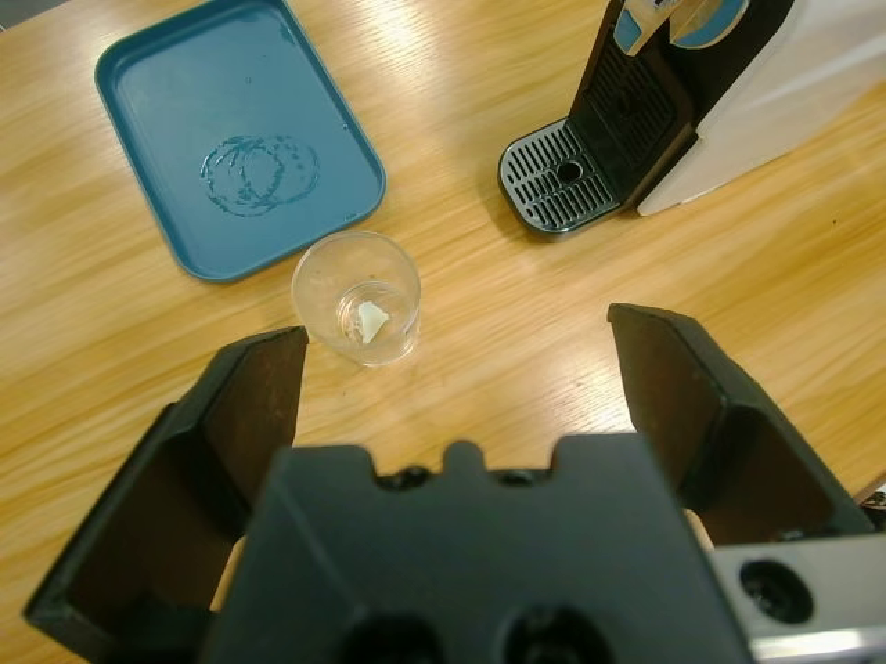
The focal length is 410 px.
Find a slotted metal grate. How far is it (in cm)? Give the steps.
Location: (555, 186)
Edges: (529, 136), (576, 225)
Size in pixels = sqrt((576 - 529)**2 + (225 - 136)**2) = 101 px
Physical size ~ 8.0 cm
Depth = focal length * physical size / size in pixels = 410 * 8.0 / 101 = 32.5 cm
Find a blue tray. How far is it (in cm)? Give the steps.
Location: (254, 159)
Edges: (138, 179), (334, 84)
Size in pixels = sqrt((334 - 138)**2 + (179 - 84)**2) = 218 px
Physical size ~ 17.2 cm
Depth = focal length * physical size / size in pixels = 410 * 17.2 / 218 = 32.3 cm
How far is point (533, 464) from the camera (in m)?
0.303
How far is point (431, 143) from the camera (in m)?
0.341
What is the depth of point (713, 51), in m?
0.194
